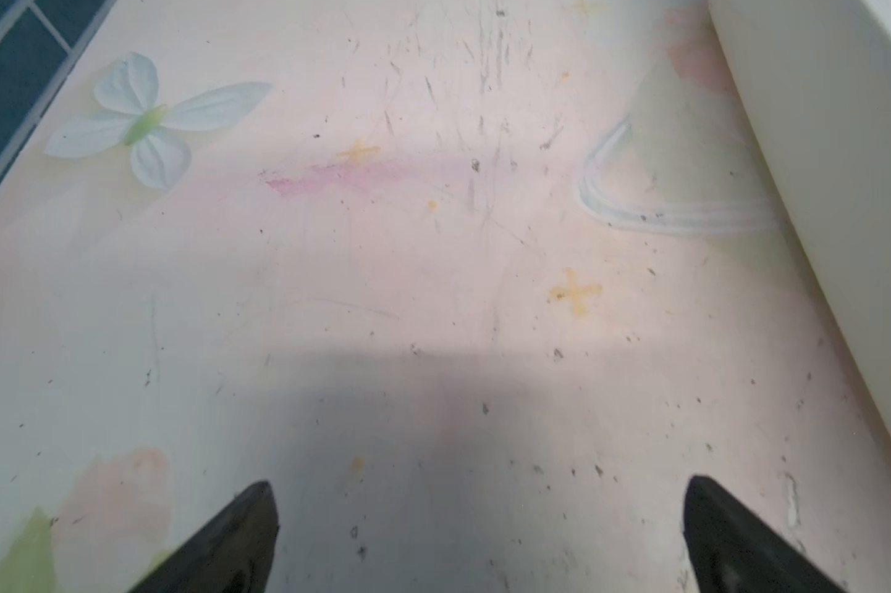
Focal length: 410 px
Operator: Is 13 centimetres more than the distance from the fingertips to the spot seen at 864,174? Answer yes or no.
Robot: no
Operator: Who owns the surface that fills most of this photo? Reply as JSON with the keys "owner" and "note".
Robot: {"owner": null, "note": "The photo can't show who owns the surface."}
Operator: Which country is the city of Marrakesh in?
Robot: Marrakesh is in Morocco.
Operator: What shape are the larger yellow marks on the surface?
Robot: The larger yellow marks are shaped like plus signs.
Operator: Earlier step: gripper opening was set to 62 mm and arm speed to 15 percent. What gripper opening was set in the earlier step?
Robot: The gripper opening was set to 62 mm.
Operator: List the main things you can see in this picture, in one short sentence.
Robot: I can see a pale, worn surface with a faded floral pattern, a white object at the right edge, two dark gripper fingertips and a bit of dark tiled floor.
